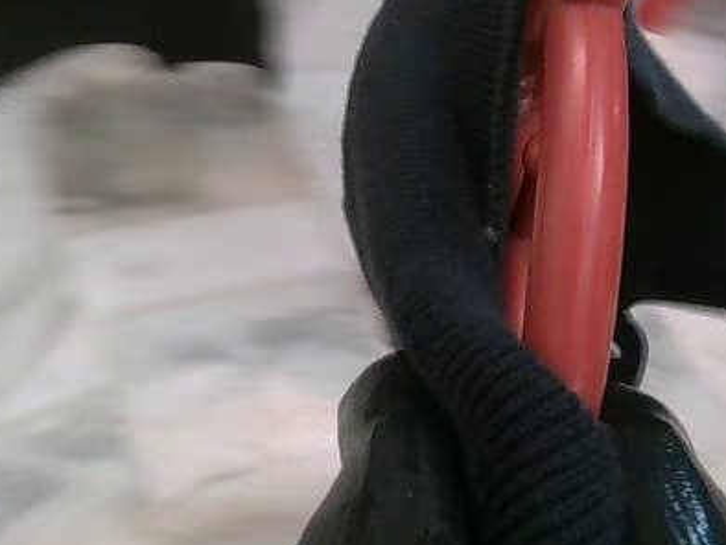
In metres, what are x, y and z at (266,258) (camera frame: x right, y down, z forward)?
(-0.116, -0.015, 0.916)

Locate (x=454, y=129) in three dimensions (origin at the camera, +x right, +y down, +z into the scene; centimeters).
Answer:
(1.1, -1.8, 9.4)

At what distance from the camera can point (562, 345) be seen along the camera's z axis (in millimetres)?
71

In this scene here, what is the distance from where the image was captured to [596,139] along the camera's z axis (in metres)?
0.075

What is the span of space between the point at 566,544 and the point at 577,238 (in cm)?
3.1

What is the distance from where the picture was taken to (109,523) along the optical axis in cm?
78.0

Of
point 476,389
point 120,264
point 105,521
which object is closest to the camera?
point 476,389

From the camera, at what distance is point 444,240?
0.275 ft

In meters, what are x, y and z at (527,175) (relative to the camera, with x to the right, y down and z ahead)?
(0.019, -0.011, 0.087)

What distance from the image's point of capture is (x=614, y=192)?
74 millimetres

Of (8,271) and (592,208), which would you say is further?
(8,271)

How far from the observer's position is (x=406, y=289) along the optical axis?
0.081 meters

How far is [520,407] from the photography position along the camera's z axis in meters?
0.060

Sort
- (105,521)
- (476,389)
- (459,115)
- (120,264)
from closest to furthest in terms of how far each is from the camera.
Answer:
(476,389)
(459,115)
(105,521)
(120,264)

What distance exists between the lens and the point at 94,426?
0.825m

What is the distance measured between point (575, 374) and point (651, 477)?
0.044ft

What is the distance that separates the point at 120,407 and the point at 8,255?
0.838ft

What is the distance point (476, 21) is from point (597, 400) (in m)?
0.049

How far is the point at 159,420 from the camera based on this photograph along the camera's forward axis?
32.39 inches

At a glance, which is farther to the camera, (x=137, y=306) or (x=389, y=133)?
(x=137, y=306)

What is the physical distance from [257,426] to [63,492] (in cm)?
21.0

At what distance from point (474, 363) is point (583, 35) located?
0.038 metres

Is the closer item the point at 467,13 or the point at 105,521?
the point at 467,13
